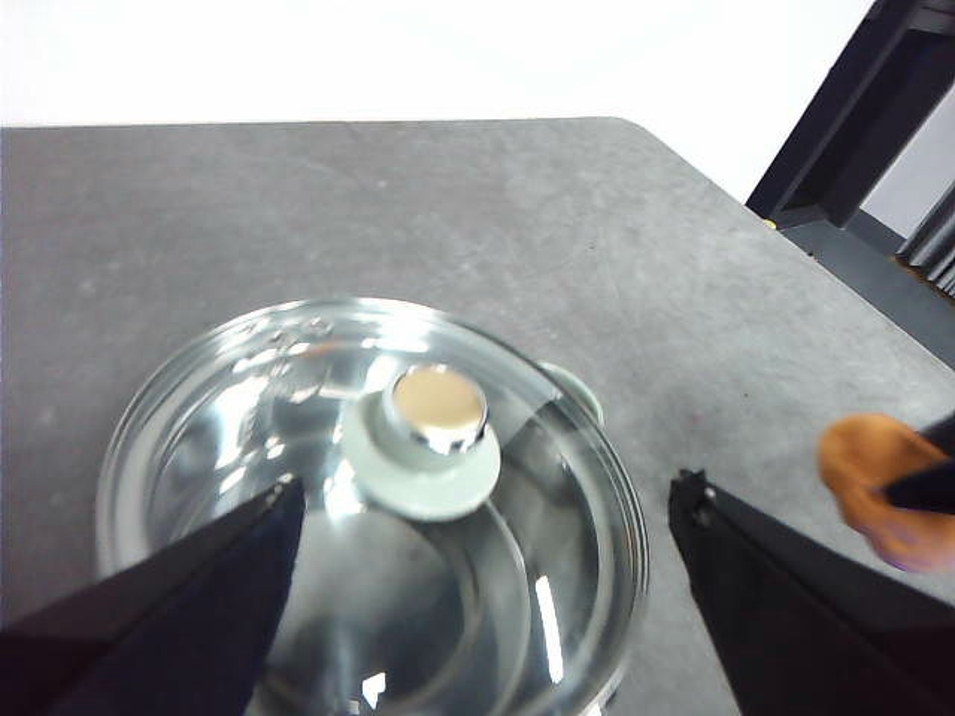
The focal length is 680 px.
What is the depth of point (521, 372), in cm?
39.3
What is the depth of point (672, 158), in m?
1.095
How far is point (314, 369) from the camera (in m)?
0.356
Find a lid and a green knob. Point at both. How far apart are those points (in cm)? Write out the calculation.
Lid: pixel (375, 494), depth ≈ 26.7 cm
Green knob: pixel (434, 425), depth ≈ 26.3 cm
Difference in the image plane ≈ 3.6 cm
Depth difference = 26.7 − 26.3 = 0.4 cm
Straight-line distance = √(difference in the image plane² + depth difference²) = √(3.6² + 0.4²) = 3.6 cm
